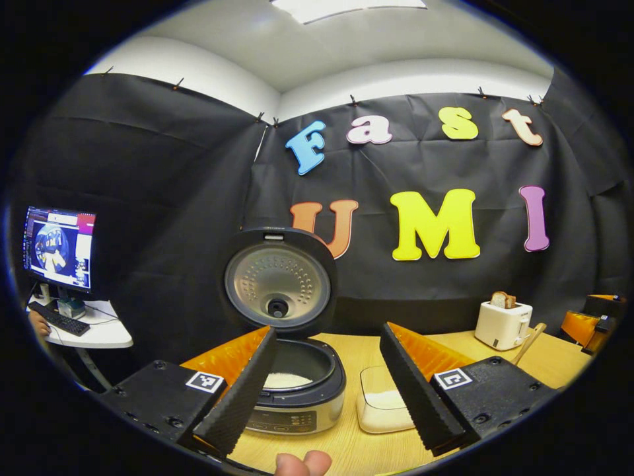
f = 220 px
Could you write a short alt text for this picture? Fisheye view of an open gripper facing a tabletop with kitchen appliances, in front of a black backdrop with colorful letters.
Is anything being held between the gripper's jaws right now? No, the jaws are open and don't appear to be holding anything.
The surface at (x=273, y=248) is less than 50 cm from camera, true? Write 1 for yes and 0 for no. 1
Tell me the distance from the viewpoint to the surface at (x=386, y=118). That's 81.6 cm.
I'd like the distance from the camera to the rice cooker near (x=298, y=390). Roughly 19.7 cm from the viewpoint.
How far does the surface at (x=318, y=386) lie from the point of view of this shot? Its depth is about 21.1 cm.
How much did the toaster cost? The photo can't show what the toaster cost, so I can't tell.
